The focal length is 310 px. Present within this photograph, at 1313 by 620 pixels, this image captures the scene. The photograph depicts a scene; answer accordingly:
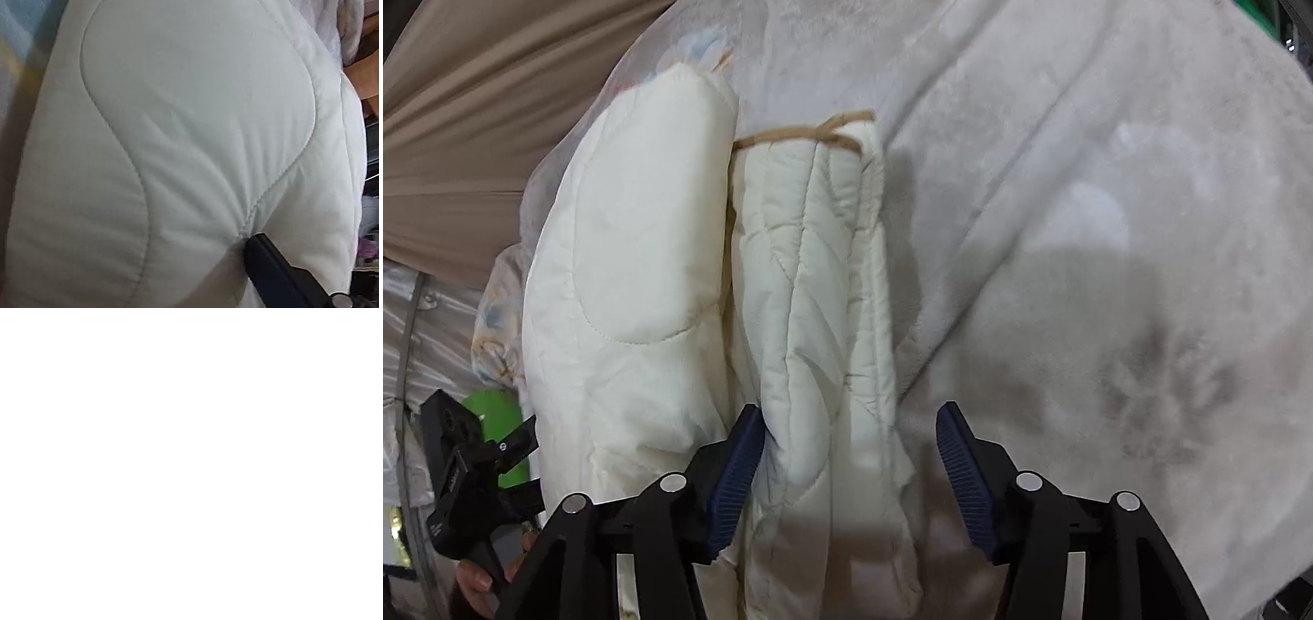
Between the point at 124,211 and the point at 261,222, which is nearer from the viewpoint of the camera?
the point at 124,211

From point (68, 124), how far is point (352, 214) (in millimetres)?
140

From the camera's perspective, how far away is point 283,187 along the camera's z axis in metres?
0.120

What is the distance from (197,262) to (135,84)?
0.206ft

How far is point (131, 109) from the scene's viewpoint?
0.099 metres

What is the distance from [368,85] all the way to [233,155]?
30.11 inches

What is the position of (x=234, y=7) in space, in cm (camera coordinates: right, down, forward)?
(2.3, -6.4, 12.4)

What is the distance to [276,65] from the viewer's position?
12.8 cm

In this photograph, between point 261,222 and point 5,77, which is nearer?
point 261,222

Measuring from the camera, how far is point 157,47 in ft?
0.348

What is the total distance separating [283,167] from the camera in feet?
0.396

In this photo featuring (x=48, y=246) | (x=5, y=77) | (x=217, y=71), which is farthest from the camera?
(x=5, y=77)

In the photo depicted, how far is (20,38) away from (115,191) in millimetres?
121

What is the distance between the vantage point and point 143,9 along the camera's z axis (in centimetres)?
10.9

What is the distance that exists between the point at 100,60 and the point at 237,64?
2.07 inches

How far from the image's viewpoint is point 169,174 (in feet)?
0.321

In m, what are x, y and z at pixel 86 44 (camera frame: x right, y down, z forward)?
(-0.037, -0.041, 0.103)

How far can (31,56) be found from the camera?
0.500 feet

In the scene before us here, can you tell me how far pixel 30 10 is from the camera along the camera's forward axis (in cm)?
15.4

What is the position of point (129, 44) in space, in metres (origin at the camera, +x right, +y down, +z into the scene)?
(-0.020, -0.040, 0.104)

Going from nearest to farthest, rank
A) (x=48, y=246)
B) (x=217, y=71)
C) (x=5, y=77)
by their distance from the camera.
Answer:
(x=48, y=246) < (x=217, y=71) < (x=5, y=77)

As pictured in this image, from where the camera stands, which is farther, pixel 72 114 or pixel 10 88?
pixel 10 88

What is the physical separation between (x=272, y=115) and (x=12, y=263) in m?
0.111
